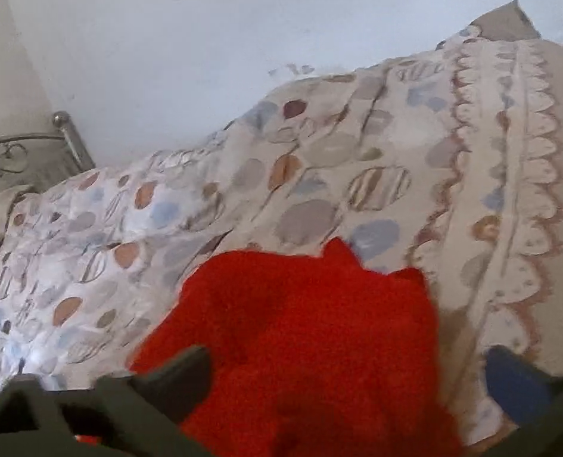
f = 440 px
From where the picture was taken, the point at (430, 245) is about 36.9 centimeters away.
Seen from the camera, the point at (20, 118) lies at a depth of 180.4 centimeters.
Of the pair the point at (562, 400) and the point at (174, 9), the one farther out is the point at (174, 9).
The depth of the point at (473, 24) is 103.0 centimeters.
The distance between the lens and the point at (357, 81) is 74.5 centimeters.
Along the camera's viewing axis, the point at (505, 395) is 10.5 centimeters out.
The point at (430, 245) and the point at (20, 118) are 206.2 centimeters apart.
